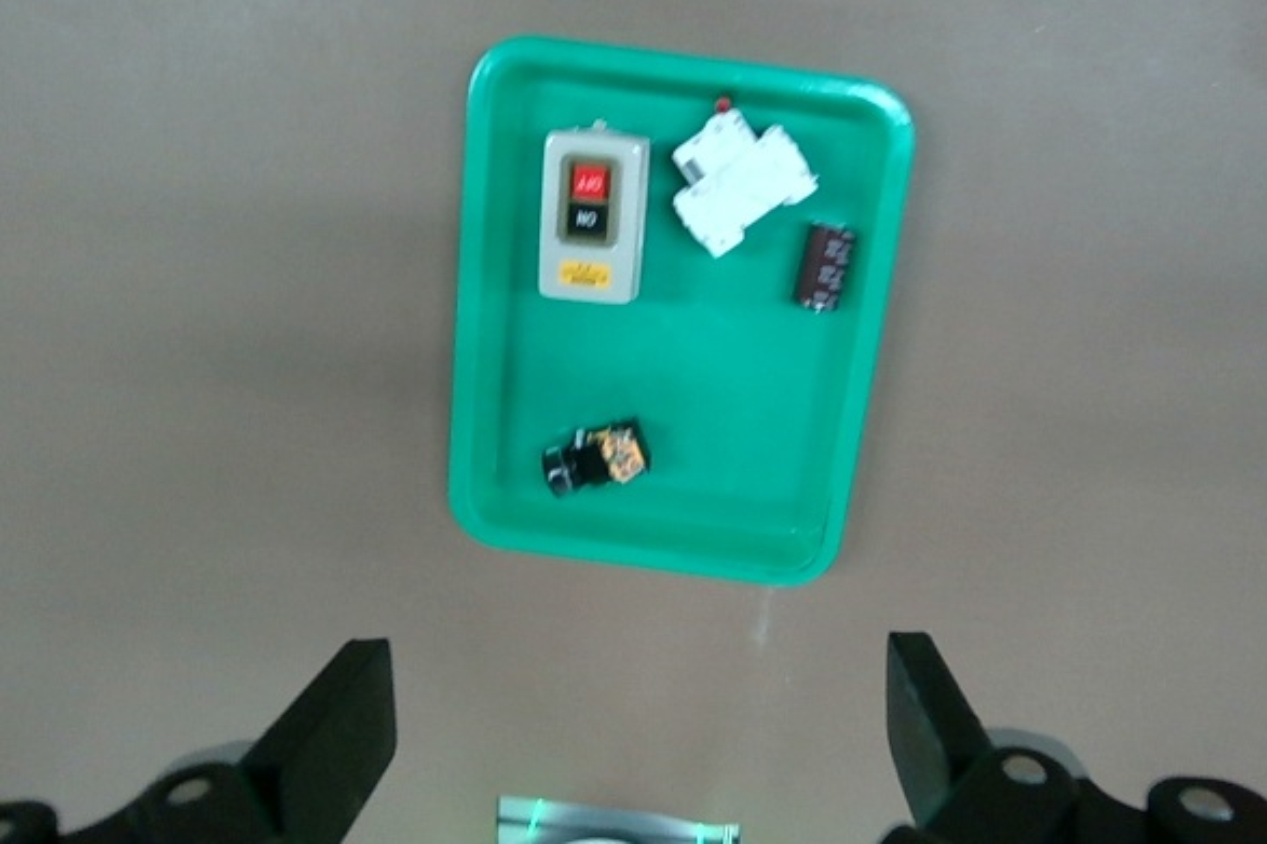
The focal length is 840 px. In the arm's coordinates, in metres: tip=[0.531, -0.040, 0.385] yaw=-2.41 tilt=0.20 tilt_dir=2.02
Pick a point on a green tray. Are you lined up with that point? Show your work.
Green tray: pixel (648, 542)
Going straight down, the gripper lands at: (713, 266)
Gap right in the image ≈ -0.047 m
Gap up in the image ≈ -0.190 m
Image right, in the arm's axes = (cos(yaw), sin(yaw)) = (cos(-2.41), sin(-2.41)) = (-0.744, -0.668)
Image up, in the arm's axes = (-sin(yaw), cos(yaw)) = (0.668, -0.744)
Move = gap right × image right + gap up × image up = -0.047 × (-0.744, -0.668) + (-0.190) × (0.668, -0.744) = (-0.092, 0.173) m
Goal = tip + move = (0.531, -0.040) + (-0.092, 0.173) = (0.439, 0.133) m
Length of the move = √((-0.092)² + 0.173²) = 0.196 m
Lined up (within 0.02 m)? 0.196 ≥ 0.02, so no
